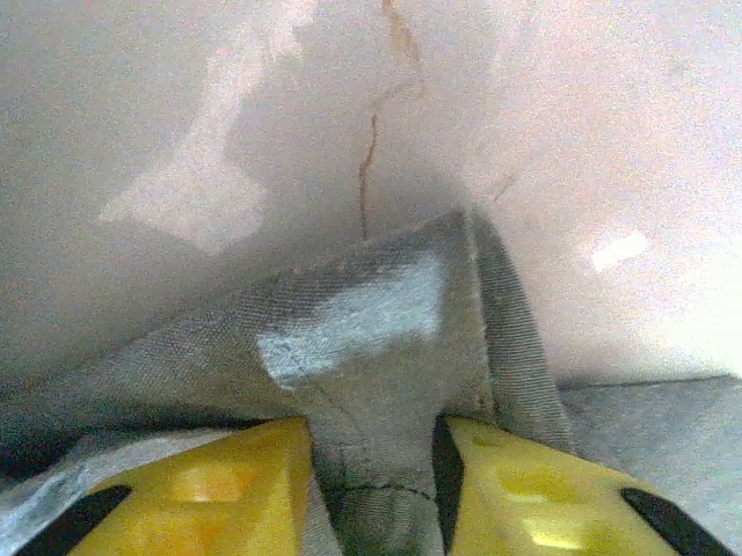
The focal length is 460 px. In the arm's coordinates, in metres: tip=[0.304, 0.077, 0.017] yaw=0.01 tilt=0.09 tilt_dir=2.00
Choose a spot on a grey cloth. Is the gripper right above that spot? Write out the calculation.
Grey cloth: at (375, 341)
Going straight down, the gripper lands at: (375, 439)
Error right in the picture ≈ 0.000 m
Error up in the picture ≈ 0.025 m
Picture right, in the arm's axes = (cos(yaw), sin(yaw)) = (cos(0.01), sin(0.01)) = (1.000, 0.010)
Picture up, in the arm's axes = (-sin(yaw), cos(yaw)) = (-0.010, 1.000)
Move = error right × picture right + error up × picture up = 0.000 × (1.000, 0.010) + 0.025 × (-0.010, 1.000) = (0.000, 0.025) m
Target = tip + move = (0.304, 0.077) + (0.000, 0.025) = (0.304, 0.102) m
Length of the move = √(0.000² + 0.025²) = 0.025 m
Lined up (within 0.02 m)? 0.025 ≥ 0.02, so no
